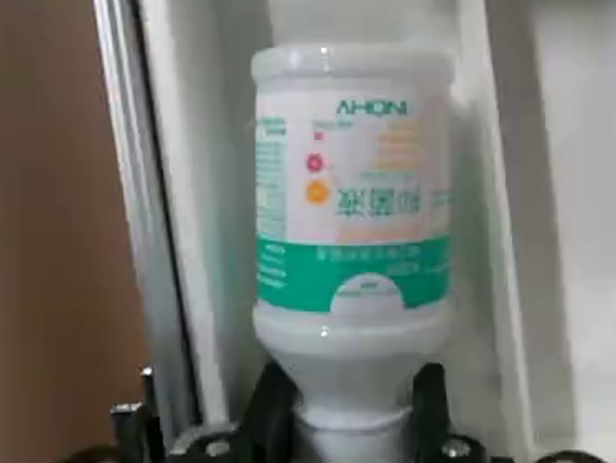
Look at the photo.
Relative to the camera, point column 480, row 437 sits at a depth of 0.171 m.
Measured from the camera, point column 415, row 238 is 0.131 m away.
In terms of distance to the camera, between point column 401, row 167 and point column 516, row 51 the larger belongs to point column 516, row 51.
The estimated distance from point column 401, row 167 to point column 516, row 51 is 0.058 m.
